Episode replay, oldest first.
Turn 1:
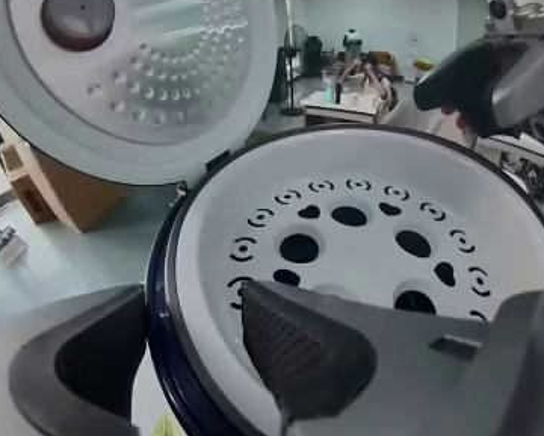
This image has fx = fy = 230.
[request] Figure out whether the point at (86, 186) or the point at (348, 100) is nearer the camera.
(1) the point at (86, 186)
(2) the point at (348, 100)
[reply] 1
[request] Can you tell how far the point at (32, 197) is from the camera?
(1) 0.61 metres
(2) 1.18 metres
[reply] 2
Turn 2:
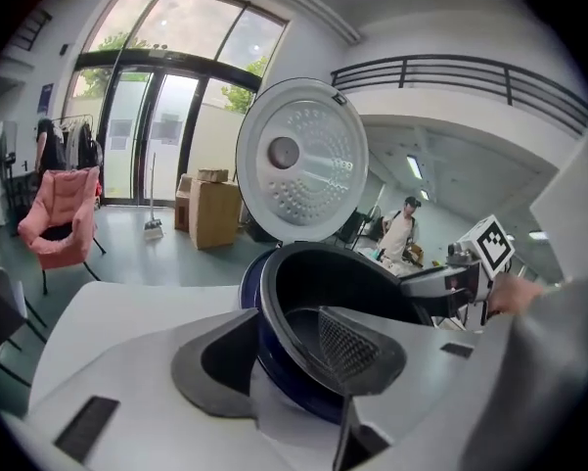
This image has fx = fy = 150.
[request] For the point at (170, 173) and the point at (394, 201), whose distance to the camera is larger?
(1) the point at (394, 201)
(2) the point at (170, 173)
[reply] 1
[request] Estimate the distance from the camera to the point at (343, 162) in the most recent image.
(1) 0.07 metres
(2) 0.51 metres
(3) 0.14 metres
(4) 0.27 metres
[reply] 4
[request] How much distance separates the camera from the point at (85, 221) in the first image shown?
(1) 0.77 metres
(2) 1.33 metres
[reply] 2
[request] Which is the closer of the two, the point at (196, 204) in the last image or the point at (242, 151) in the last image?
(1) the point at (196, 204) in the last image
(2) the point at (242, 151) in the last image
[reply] 2
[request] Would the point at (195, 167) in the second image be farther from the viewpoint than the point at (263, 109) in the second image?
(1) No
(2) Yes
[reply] 2
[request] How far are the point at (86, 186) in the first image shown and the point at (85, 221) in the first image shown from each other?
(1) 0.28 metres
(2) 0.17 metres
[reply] 1
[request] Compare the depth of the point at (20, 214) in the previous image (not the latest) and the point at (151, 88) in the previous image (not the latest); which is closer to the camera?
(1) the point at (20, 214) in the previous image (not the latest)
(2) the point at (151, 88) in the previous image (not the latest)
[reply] 2
